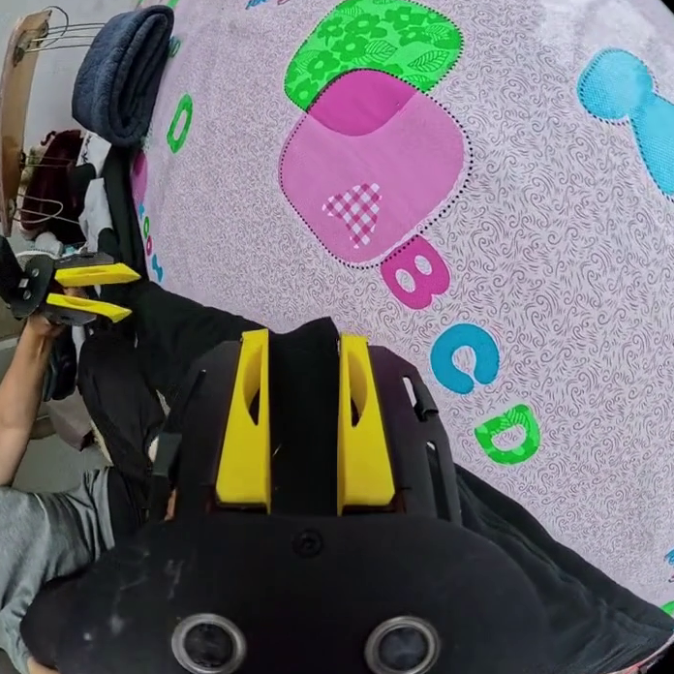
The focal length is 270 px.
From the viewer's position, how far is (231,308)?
2.809 feet

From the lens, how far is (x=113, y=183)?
3.645 ft

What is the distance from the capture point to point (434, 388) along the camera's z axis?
1.746 feet

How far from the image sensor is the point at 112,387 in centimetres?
111.8
